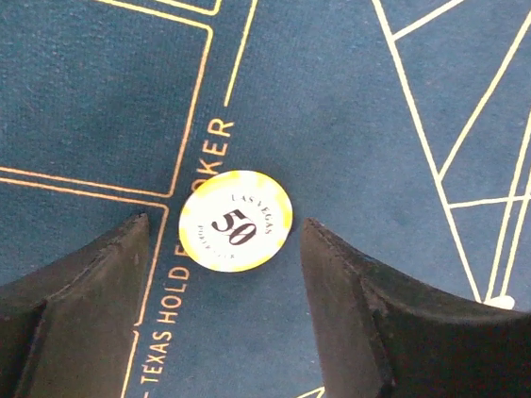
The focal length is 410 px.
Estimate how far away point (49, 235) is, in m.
0.146
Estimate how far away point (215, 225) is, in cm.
14.7
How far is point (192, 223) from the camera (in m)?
0.146
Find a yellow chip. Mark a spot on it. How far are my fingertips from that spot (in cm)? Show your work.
Where the fingertips would meet: at (221, 224), depth ≈ 14.9 cm
Yellow chip: at (237, 209), depth ≈ 14.5 cm
Forward = object depth - fingertip depth = 14.5 - 14.9 = -0.4 cm
Right of the fingertips ≈ 0.5 cm
Down from the fingertips ≈ -0.5 cm
Distance = √(forward² + right² + down²) = √((-0.4)² + 0.5² + (-0.5)²) = 0.8 cm
